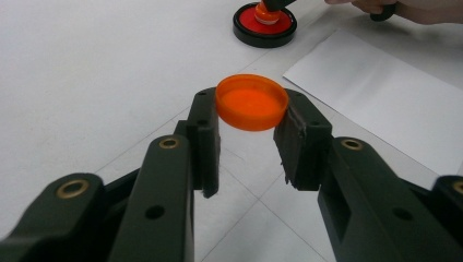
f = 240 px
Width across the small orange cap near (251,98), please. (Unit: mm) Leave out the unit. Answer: 31
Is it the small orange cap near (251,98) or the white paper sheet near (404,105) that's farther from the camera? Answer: white paper sheet
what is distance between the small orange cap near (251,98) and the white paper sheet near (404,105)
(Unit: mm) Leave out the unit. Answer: 174
